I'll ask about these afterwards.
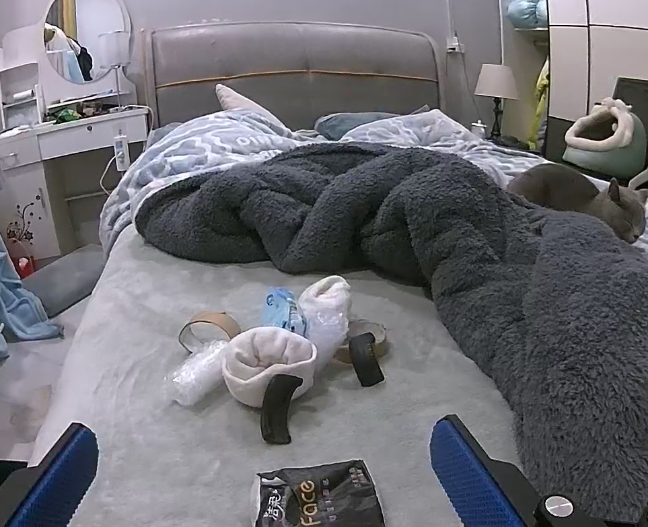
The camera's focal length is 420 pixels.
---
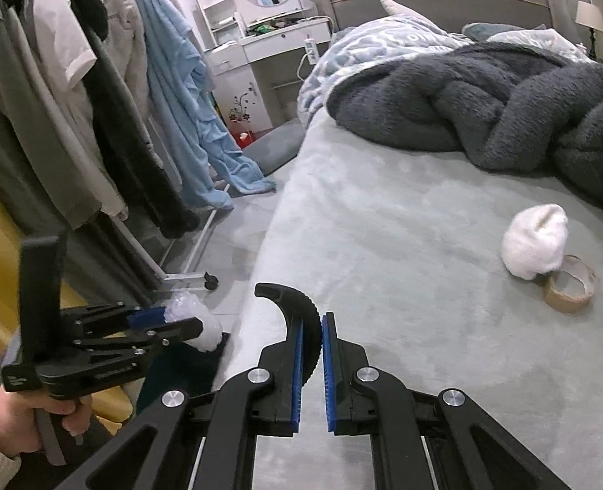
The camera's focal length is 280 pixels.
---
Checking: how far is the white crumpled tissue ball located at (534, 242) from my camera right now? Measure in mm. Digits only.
152
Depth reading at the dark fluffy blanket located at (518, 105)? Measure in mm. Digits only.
221
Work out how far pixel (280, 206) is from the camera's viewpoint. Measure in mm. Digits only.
383
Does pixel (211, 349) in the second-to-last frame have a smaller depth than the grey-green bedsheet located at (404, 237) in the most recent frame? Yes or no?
no
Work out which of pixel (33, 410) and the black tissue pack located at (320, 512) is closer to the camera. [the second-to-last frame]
black tissue pack located at (320, 512)
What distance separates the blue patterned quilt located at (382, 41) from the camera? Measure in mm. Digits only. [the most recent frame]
691
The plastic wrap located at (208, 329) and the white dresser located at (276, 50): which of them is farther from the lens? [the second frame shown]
white dresser
